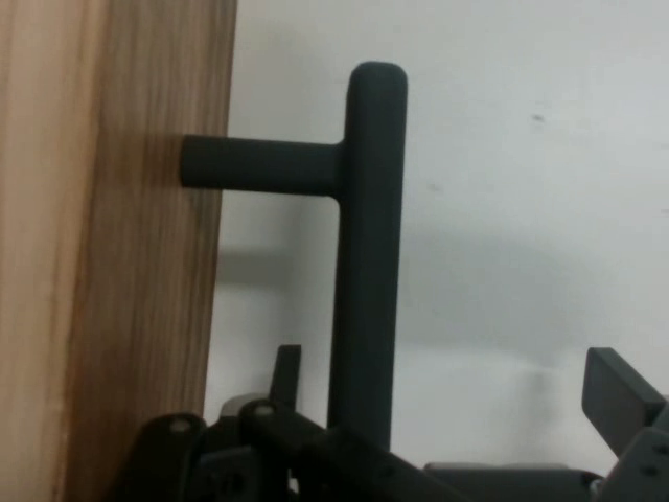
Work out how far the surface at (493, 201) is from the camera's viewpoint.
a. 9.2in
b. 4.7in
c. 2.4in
a.
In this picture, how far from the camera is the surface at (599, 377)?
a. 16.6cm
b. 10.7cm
a.
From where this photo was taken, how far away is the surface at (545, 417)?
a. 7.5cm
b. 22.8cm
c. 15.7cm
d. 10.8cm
b.
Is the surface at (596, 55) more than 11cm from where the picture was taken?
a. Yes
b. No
a.
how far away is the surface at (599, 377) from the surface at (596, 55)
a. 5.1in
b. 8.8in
a.
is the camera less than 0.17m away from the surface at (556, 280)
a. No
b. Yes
a.
